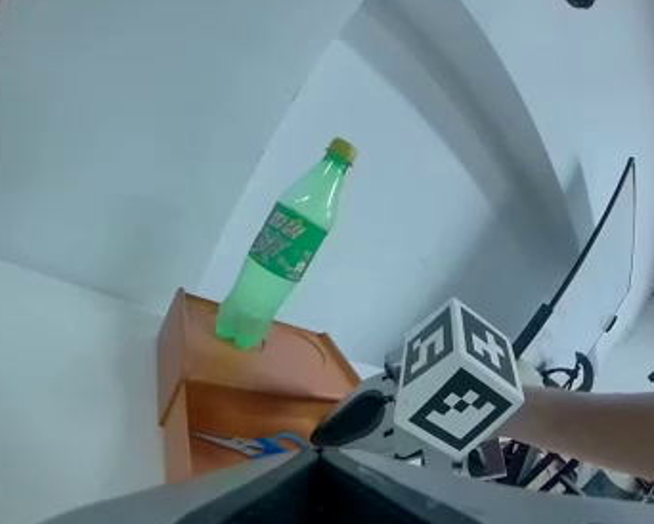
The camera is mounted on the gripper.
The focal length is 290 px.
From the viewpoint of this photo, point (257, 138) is 0.363 meters away.
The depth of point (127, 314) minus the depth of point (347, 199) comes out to -0.334 meters.
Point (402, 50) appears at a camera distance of 0.574 meters.
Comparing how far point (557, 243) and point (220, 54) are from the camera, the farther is point (557, 243).
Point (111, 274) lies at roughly 0.339 meters from the camera.
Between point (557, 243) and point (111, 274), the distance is 1.572 meters.
